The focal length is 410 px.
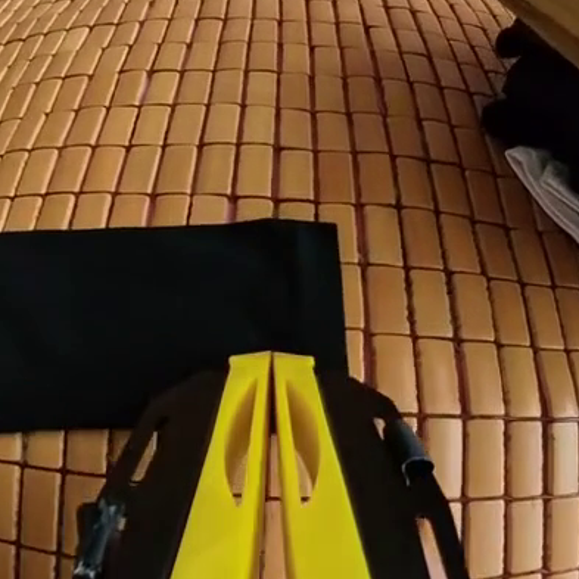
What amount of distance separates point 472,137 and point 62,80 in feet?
1.038

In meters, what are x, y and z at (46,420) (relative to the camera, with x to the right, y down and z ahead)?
(-0.120, 0.061, 0.175)

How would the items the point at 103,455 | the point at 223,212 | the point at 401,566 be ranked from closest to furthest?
the point at 401,566, the point at 103,455, the point at 223,212

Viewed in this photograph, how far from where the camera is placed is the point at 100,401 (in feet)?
0.590

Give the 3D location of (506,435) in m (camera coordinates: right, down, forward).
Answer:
(0.112, 0.071, 0.186)

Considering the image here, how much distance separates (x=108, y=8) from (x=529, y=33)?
0.361m

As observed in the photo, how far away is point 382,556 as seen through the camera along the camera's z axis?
0.059 m

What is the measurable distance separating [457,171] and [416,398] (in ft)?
0.506

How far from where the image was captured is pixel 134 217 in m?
0.231

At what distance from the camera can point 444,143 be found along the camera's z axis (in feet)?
0.877

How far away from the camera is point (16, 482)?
162 millimetres

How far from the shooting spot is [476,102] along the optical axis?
29.0cm

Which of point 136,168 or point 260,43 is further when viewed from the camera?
point 260,43

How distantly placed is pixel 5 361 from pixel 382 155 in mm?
250

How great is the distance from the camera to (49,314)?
0.196 m

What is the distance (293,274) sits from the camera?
21.2 centimetres

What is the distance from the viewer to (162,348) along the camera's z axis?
19.2cm

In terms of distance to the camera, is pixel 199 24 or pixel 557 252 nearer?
pixel 557 252

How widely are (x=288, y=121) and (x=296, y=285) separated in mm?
124

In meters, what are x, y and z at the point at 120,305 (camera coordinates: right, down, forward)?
(-0.086, 0.006, 0.200)

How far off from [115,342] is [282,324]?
0.271ft

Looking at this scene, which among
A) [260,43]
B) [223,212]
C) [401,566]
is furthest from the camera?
[260,43]

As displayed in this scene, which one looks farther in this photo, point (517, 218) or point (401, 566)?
point (517, 218)
